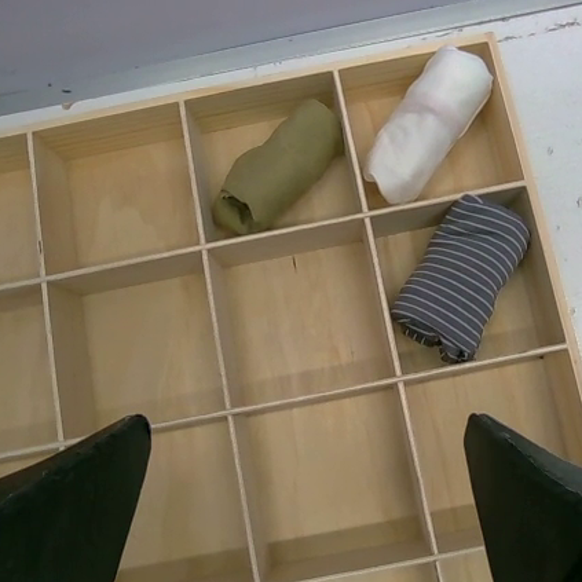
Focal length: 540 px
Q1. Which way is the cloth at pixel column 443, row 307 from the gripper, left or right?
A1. That's right.

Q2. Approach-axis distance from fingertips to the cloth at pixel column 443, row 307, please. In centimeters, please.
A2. Something like 15.5 cm.

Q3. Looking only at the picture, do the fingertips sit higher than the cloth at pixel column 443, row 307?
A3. No.

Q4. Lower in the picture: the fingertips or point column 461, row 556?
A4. Point column 461, row 556 is lower in the picture.

